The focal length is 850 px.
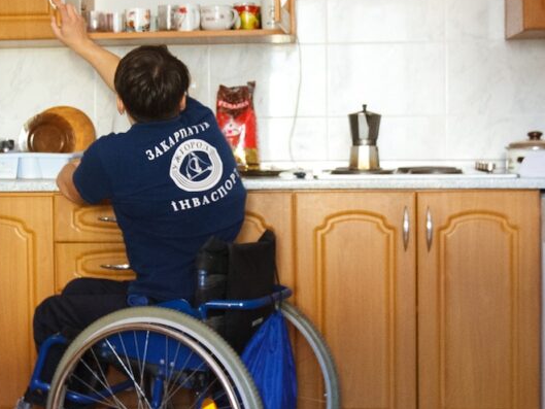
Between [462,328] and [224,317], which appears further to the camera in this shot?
[462,328]

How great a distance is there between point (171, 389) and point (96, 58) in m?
1.06

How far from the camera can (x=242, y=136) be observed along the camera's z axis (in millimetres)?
2839

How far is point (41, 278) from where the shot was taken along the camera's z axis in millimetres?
2407

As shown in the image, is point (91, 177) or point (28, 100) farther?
point (28, 100)

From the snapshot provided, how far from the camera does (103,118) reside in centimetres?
295

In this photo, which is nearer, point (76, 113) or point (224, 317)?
point (224, 317)

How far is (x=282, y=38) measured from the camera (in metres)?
2.80

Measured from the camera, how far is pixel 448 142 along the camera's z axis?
2.90 m

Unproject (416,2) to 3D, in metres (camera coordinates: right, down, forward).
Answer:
(0.49, -0.69, 2.88)

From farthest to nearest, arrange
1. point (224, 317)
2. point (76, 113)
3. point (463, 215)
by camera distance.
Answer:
point (76, 113) > point (463, 215) > point (224, 317)

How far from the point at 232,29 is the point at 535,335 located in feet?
4.21

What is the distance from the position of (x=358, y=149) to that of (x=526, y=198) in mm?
641

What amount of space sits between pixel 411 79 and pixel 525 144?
467 mm

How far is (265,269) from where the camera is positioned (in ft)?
6.64

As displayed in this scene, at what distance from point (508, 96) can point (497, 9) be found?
0.96 feet

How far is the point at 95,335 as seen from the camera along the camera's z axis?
1.85 m

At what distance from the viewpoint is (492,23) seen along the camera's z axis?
286 cm

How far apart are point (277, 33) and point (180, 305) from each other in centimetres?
106

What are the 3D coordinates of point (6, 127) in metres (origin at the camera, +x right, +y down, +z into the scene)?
(-0.94, -0.27, 2.99)

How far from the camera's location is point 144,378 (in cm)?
213

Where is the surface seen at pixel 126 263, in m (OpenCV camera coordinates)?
(-0.41, 0.16, 2.38)

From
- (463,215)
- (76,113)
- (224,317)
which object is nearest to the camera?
(224,317)
